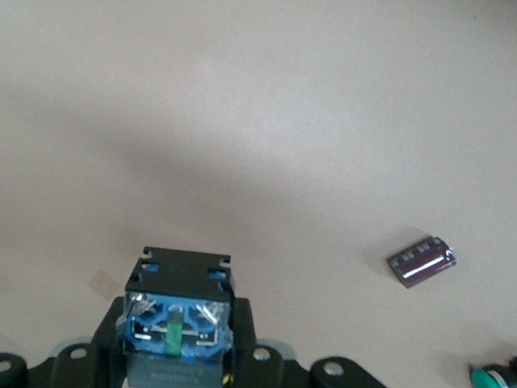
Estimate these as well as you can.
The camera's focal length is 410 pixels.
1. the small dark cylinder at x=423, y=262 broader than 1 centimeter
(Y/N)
Y
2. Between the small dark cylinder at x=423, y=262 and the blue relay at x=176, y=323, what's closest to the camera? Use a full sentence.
For the small dark cylinder at x=423, y=262 versus the blue relay at x=176, y=323, closer to the camera is the blue relay.
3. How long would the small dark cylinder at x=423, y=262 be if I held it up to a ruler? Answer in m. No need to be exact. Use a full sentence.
The length of the small dark cylinder at x=423, y=262 is about 0.06 meters.
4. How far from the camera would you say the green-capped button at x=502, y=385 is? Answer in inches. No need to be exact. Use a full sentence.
The depth of the green-capped button at x=502, y=385 is 15 inches.
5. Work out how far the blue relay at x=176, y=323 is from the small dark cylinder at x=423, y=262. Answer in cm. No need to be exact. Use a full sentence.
The vector from the blue relay at x=176, y=323 to the small dark cylinder at x=423, y=262 has a length of 32 centimeters.
